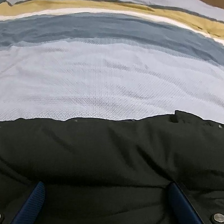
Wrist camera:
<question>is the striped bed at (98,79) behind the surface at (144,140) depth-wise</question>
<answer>Yes.</answer>
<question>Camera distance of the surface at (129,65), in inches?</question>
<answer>15.5 in.</answer>
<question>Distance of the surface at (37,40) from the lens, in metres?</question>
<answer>0.455 m.</answer>
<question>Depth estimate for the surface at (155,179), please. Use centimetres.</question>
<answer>11.5 cm.</answer>
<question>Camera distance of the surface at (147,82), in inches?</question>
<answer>14.2 in.</answer>
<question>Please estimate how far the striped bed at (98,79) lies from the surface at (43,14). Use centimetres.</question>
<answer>55.2 cm.</answer>
